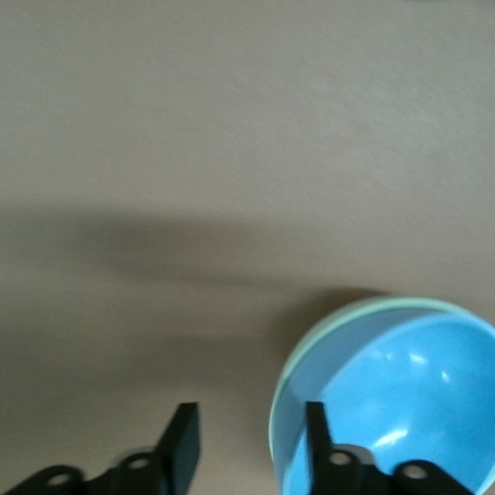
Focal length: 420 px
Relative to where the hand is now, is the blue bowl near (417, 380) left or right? Right.
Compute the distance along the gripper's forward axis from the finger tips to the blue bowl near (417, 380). About 80 mm.
